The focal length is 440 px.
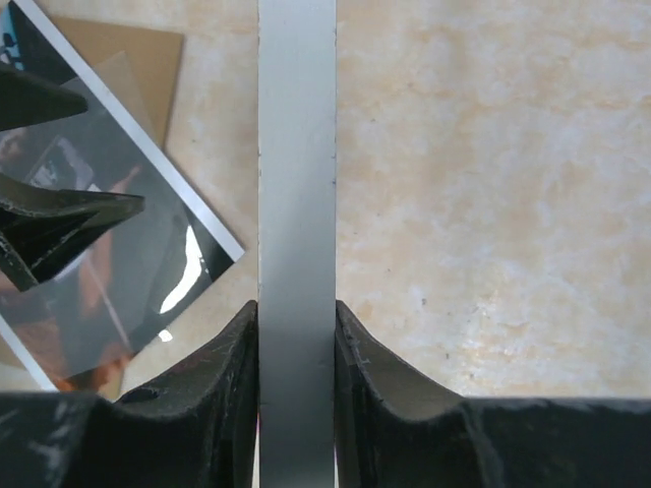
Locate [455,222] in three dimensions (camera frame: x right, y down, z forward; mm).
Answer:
(121, -20, 418)

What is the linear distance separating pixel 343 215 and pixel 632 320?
0.904 feet

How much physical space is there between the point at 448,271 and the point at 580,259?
0.12m

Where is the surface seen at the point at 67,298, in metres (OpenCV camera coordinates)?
(-0.293, 0.062, 0.484)

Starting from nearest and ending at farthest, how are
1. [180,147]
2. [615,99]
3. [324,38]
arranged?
1. [324,38]
2. [615,99]
3. [180,147]

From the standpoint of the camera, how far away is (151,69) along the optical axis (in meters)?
0.46

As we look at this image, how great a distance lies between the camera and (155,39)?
45.6 cm

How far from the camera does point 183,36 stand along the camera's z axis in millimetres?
453

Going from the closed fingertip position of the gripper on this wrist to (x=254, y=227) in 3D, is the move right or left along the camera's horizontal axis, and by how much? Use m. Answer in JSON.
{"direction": "left", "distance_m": 0.063}

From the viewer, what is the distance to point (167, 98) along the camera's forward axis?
456mm

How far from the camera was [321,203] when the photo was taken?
113 mm

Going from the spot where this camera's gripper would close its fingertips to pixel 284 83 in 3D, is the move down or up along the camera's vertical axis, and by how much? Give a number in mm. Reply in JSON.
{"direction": "up", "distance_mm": 62}

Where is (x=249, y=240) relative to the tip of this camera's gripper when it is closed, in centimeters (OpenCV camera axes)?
(-6.9, -2.5, 30.2)

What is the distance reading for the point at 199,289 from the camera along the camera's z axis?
46.0 cm

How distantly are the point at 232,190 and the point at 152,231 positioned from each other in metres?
0.10

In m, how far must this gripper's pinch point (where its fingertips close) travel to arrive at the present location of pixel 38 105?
0.24

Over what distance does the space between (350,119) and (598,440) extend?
1.379ft

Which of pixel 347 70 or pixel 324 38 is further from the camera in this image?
pixel 347 70

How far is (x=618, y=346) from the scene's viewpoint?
40.0 centimetres

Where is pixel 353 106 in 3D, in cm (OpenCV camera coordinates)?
(2.7, -13.4, 42.9)

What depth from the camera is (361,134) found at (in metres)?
0.43

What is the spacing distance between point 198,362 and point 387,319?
1.167 ft

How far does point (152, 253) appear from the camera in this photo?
0.47m

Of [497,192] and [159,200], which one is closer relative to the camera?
[497,192]

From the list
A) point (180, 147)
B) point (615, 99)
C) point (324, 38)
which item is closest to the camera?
point (324, 38)

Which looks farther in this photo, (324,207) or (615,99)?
(615,99)

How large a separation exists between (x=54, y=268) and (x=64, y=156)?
0.29 meters
